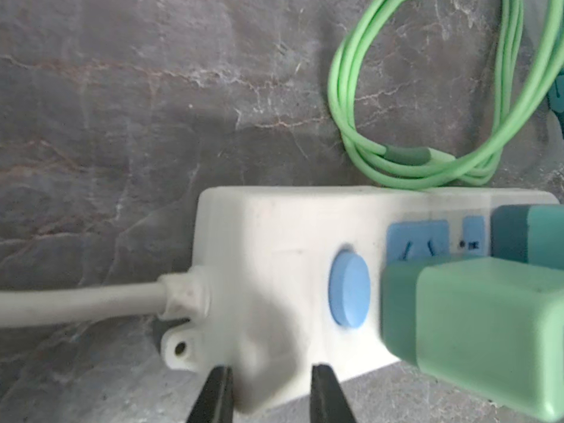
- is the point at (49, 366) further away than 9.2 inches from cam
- no
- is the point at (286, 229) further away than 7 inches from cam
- no
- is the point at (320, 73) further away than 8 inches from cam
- no
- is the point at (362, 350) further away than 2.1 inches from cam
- yes
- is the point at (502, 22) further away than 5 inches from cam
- yes
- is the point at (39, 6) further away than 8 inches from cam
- no
